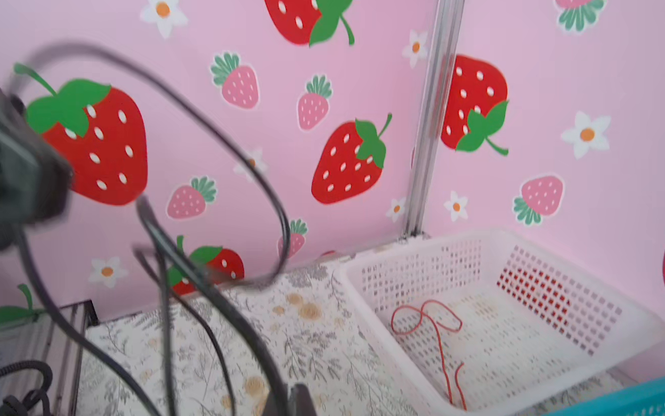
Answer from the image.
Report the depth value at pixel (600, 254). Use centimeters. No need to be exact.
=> The depth is 57 cm.
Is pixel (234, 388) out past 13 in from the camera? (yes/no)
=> yes
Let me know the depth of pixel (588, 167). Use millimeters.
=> It's about 565 mm away.
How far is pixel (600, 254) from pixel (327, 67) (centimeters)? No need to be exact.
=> It's about 51 cm.
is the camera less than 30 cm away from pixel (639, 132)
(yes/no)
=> no
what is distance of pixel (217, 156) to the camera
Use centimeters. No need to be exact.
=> Roughly 58 cm from the viewpoint.
